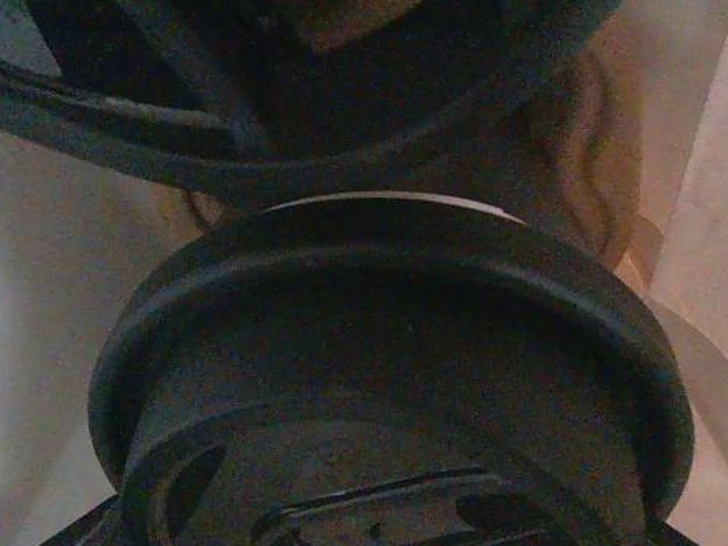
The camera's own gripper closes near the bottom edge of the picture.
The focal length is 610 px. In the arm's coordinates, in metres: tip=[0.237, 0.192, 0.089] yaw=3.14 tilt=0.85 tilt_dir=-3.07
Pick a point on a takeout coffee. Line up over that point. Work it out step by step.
Takeout coffee: at (385, 448)
Going straight down, the gripper lands at: (366, 523)
Error right in the image ~ -0.005 m (as if seen from straight overhead; perspective puts the point's pixel right of the landing spot)
Error up in the image ~ 0.021 m
Image right, in the arm's axes = (cos(yaw), sin(yaw)) = (cos(3.14), sin(3.14)) = (-1.000, 0.002)
Image up, in the arm's axes = (-sin(yaw), cos(yaw)) = (-0.002, -1.000)
Move = error right * image right + error up * image up = -0.005 * (-1.000, 0.002) + 0.021 * (-0.002, -1.000) = (0.005, -0.021) m
Target = tip + move = (0.237, 0.192) + (0.005, -0.021) = (0.242, 0.171) m
Distance to move = sqrt(0.005**2 + (-0.021)**2) = 0.022 m
Lined up to begin with (within 0.02 m)? 0.022 >= 0.02, so no
